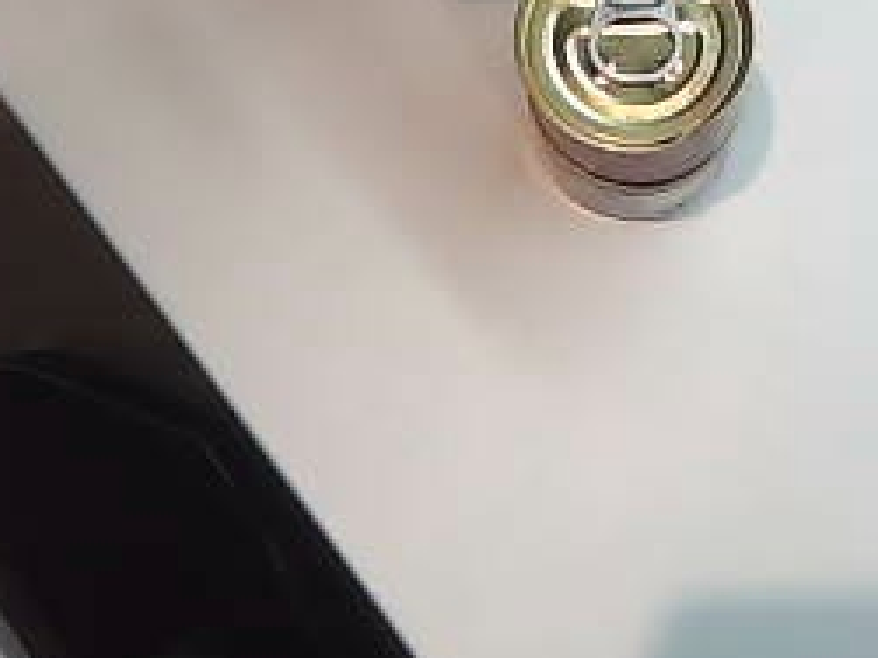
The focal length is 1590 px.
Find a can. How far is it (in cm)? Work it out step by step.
Position in the image: (634, 36)
Edge pixels: (519, 70), (746, 70)
Span in the image = 746 - 519 = 227 px
Real span ≈ 5.1 cm
Depth = focal length * real span / span in the image = 1590 * 5.1 / 227 = 35.7 cm
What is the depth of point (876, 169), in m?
0.42
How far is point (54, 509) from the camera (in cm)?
101.6
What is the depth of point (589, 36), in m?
0.36
